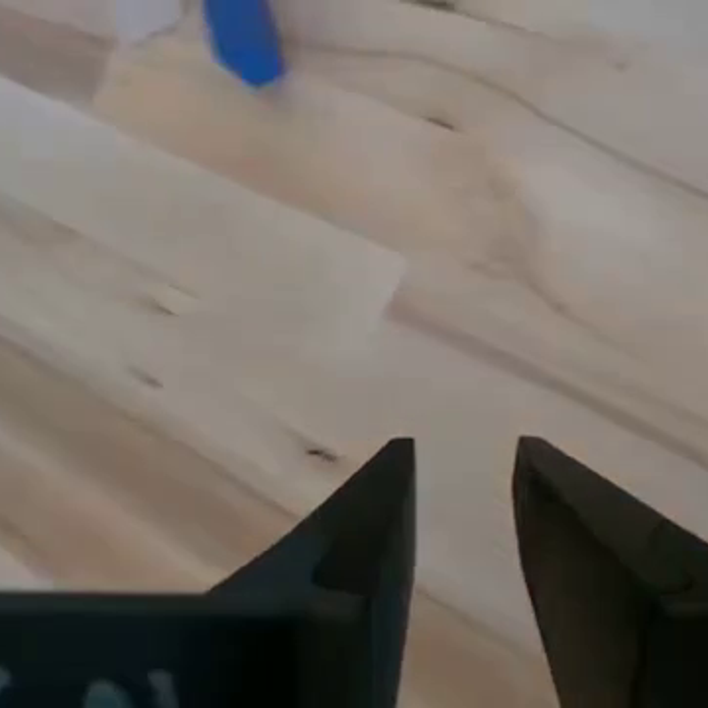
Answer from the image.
The scene depth at the blue block at (238, 42) is 8 inches.
To center the blue block at (238, 42) on the tool axis, the gripper moves 3 inches to the left and 3 inches up.
